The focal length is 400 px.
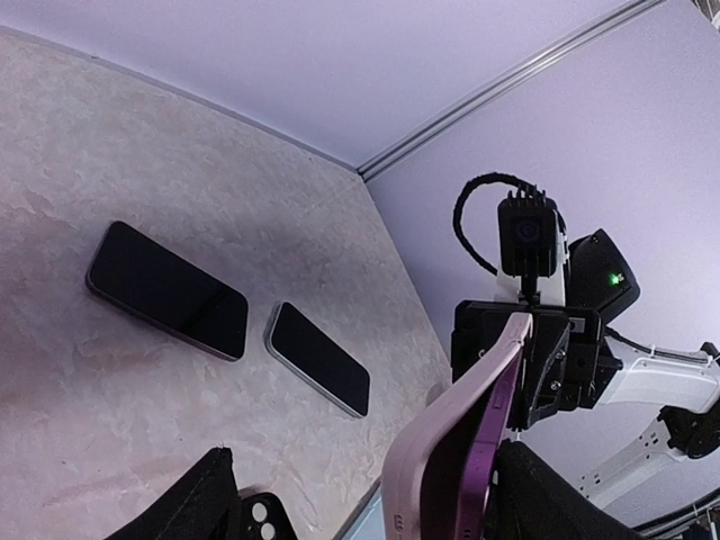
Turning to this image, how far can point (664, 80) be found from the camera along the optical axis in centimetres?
60.1

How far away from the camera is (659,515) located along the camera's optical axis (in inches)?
22.23

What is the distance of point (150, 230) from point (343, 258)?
323 mm

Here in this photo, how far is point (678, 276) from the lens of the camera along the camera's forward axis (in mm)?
598

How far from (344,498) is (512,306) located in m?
0.246

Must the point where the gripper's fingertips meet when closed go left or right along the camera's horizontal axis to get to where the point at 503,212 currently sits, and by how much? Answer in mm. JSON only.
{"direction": "right", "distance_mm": 80}

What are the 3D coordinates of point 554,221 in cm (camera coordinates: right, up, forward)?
(11.0, 2.8, 20.9)

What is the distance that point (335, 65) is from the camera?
56.2 cm

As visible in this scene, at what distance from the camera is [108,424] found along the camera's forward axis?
0.205 metres

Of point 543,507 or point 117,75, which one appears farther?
point 117,75

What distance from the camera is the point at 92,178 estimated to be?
0.278 metres

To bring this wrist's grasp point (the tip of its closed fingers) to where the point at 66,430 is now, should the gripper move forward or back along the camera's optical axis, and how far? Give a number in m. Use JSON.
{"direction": "forward", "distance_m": 0.084}

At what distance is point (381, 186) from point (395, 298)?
13.46 inches

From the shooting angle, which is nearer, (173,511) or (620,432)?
(173,511)

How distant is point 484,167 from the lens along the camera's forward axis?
803 millimetres

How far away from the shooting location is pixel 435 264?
33.41 inches

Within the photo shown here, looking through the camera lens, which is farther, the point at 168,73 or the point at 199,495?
the point at 168,73

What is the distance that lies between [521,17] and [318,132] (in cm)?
44.7

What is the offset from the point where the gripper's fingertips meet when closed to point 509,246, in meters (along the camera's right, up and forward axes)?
(0.087, 0.065, 0.133)

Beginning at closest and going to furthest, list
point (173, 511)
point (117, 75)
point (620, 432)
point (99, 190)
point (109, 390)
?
1. point (173, 511)
2. point (109, 390)
3. point (99, 190)
4. point (117, 75)
5. point (620, 432)

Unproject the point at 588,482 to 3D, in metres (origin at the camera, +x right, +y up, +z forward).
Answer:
(0.330, -0.306, 0.454)

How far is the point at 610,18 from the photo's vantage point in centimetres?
63.5

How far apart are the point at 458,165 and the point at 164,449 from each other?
0.777 m

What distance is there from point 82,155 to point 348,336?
365 mm

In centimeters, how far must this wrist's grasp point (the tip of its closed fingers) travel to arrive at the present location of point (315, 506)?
26.9

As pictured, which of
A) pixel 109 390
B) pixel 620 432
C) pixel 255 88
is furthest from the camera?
pixel 620 432

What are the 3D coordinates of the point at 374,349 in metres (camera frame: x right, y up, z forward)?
(0.017, -0.107, 0.535)
